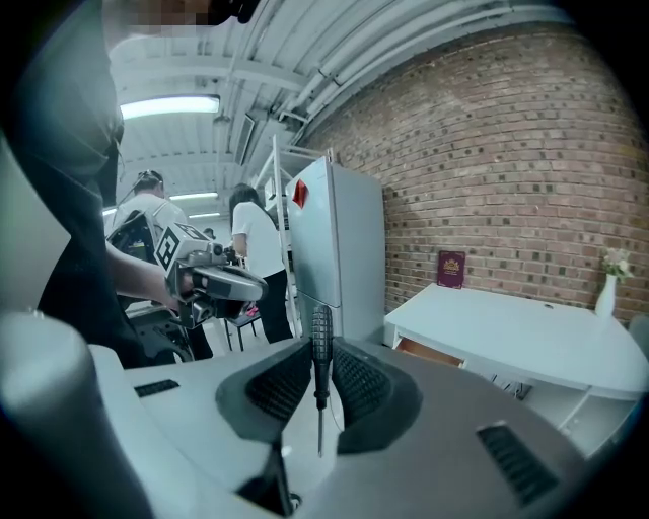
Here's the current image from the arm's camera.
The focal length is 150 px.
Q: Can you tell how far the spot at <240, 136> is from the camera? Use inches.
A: 63.7 inches
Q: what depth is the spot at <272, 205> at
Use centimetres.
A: 123.1 centimetres
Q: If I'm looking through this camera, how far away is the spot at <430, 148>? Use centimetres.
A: 75.1 centimetres
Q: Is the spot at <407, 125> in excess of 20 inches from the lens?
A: yes
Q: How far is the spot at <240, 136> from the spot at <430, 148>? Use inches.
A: 88.2 inches
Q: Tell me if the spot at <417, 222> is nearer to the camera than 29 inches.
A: no
